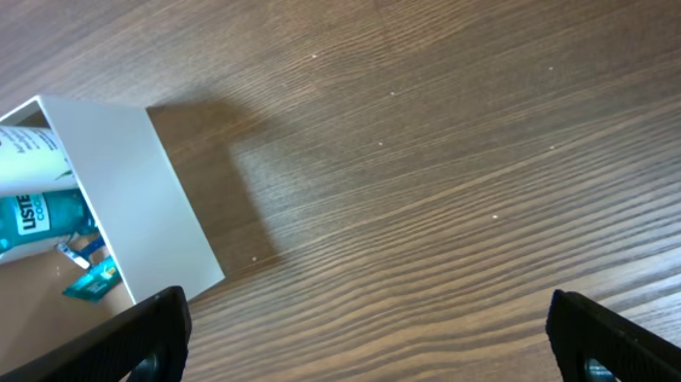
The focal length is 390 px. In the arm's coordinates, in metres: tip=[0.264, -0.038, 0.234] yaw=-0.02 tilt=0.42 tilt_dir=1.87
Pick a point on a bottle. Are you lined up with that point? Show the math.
Bottle: pixel (50, 214)
Where the gripper would land: (420, 194)
Offset right in the picture ≈ -0.297 m
Offset up in the picture ≈ -0.015 m
Picture right, in the arm's axes = (cos(yaw), sin(yaw)) = (cos(-0.02), sin(-0.02)) = (1.000, -0.020)
Picture up, in the arm's axes = (-sin(yaw), cos(yaw)) = (0.020, 1.000)
Move = offset right × picture right + offset up × picture up = -0.297 × (1.000, -0.020) + (-0.015) × (0.020, 1.000) = (-0.297, -0.009) m
New position = tip + move = (0.264, -0.038) + (-0.297, -0.009) = (-0.033, -0.047) m
Length of the move = √((-0.297)² + (-0.009)²) = 0.297 m
Lined up (within 0.02 m)? 0.297 ≥ 0.02, so no
